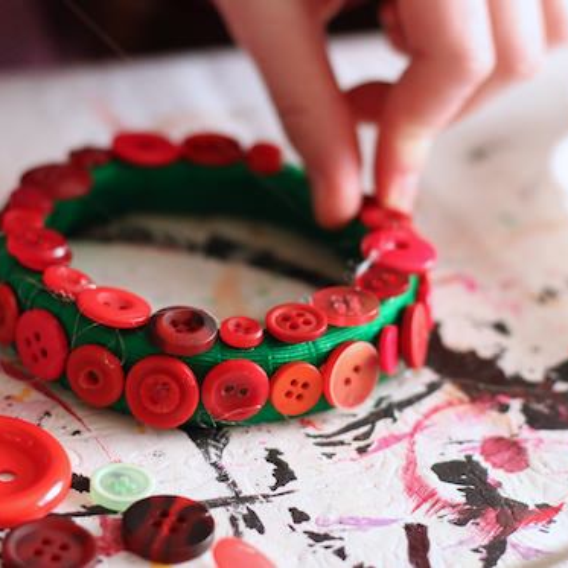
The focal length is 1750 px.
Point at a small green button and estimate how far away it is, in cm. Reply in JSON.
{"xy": [119, 486], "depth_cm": 35.6}
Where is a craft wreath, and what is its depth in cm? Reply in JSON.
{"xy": [192, 338], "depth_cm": 37.0}
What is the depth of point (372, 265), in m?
0.41
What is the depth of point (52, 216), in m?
0.43
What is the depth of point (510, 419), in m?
0.39
